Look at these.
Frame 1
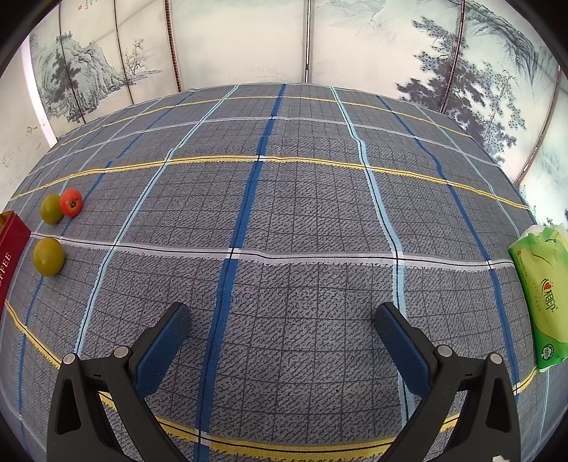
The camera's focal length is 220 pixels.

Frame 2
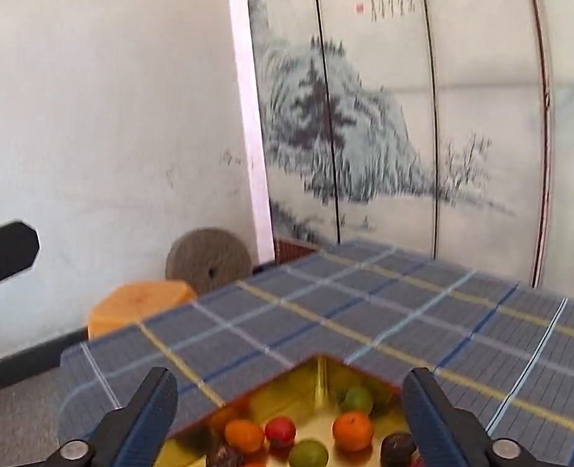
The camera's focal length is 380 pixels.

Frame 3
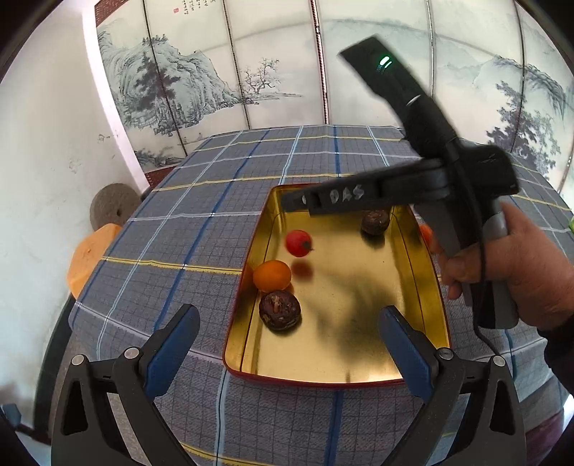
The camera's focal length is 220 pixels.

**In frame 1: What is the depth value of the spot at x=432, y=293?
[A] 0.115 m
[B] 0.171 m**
A

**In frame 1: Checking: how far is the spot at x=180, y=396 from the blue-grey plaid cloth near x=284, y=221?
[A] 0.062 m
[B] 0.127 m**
B

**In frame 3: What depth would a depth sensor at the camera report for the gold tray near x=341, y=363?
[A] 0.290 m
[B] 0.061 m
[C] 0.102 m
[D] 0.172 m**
D

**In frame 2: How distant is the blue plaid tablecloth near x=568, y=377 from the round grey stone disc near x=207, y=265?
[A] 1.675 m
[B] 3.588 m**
A

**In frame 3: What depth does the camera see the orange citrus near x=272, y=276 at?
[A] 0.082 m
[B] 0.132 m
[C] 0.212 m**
C

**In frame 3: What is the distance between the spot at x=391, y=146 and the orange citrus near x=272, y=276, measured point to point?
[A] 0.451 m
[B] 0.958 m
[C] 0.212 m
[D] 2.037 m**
A

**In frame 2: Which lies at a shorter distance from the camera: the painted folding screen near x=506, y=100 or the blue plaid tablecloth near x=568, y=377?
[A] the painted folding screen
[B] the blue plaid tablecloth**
B

